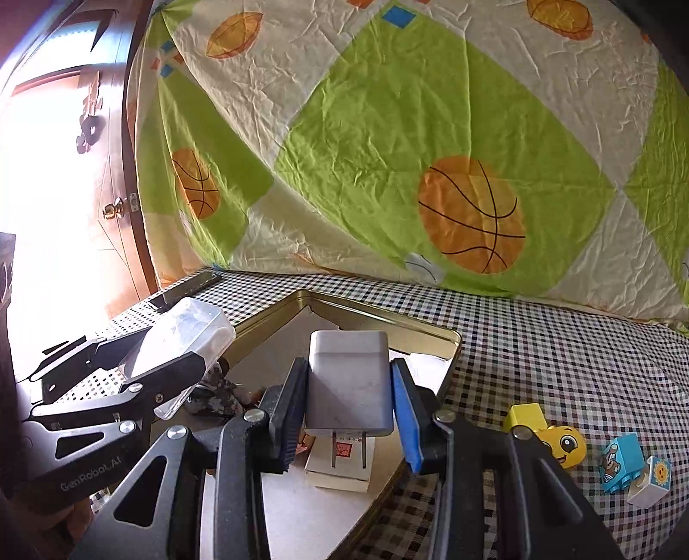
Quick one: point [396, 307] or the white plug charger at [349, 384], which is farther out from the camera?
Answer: Comparing point [396, 307] and the white plug charger at [349, 384], the more distant object is point [396, 307].
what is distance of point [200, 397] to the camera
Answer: The camera sees point [200, 397] at a depth of 0.170m.
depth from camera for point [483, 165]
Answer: Point [483, 165] sits 0.276m from the camera.
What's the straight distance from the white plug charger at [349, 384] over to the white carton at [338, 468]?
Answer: Taking depth into account, the white plug charger at [349, 384] and the white carton at [338, 468] are 0.075m apart.
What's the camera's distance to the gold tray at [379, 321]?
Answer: The gold tray at [379, 321] lies at roughly 0.275m from the camera.
